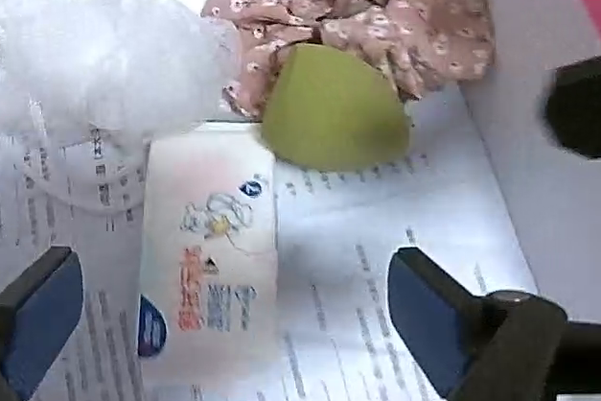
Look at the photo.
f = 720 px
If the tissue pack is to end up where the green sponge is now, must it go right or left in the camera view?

Right

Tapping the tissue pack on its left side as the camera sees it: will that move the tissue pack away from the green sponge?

No

